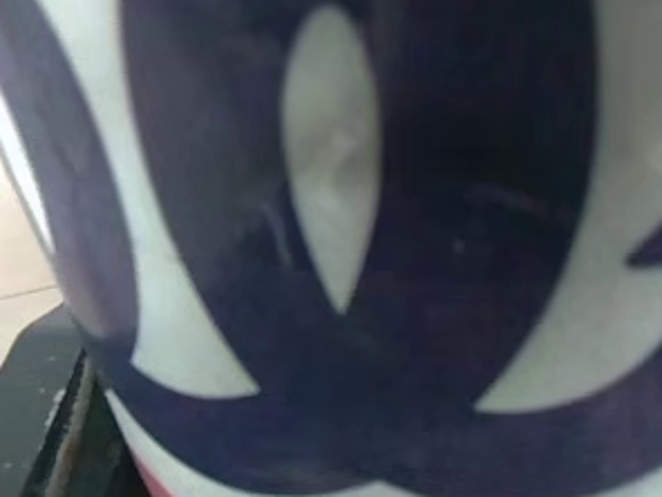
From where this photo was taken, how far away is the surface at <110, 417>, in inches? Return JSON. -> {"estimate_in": 2.7}
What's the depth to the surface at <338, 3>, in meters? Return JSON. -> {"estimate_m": 0.039}
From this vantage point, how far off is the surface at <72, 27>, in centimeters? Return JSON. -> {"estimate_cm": 4.5}
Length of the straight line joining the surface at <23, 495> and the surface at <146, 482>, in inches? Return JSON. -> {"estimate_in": 0.4}
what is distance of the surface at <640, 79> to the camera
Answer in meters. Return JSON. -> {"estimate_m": 0.039}
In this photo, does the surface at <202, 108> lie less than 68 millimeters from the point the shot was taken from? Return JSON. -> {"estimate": true}
